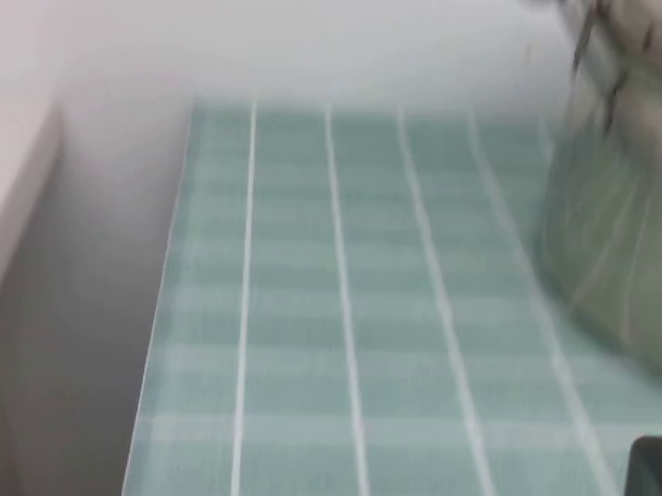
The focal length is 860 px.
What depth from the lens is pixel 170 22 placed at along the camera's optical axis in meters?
0.548

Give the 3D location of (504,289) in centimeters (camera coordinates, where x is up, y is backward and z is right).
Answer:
(-2.1, -43.0, 8.7)

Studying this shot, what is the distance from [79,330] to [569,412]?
0.426 metres

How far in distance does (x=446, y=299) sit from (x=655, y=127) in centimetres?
12.7

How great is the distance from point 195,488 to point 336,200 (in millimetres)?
215

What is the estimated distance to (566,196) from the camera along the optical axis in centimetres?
41.3

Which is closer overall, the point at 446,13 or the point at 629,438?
the point at 629,438

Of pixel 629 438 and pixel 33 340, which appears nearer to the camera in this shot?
pixel 629 438

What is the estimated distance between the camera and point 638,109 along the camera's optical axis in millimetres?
351

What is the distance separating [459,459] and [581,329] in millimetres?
109

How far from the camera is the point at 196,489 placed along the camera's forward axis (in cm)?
31.2

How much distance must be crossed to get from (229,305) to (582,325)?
0.168 m

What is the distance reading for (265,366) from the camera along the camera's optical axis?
0.369 metres

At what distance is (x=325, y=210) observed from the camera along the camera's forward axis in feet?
1.566

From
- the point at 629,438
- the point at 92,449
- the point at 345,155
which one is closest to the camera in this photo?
the point at 629,438

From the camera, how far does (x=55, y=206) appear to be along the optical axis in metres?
0.612

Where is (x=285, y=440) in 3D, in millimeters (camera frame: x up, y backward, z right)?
(-76, -335, -18)

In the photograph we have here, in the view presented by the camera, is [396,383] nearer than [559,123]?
Yes

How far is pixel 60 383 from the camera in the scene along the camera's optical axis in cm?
69.5

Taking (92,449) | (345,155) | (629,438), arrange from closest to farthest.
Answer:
(629,438) < (345,155) < (92,449)

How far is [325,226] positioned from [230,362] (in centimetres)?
11.9

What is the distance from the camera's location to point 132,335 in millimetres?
673

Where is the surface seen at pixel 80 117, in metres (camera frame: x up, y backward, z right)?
(0.085, -0.578, -0.164)
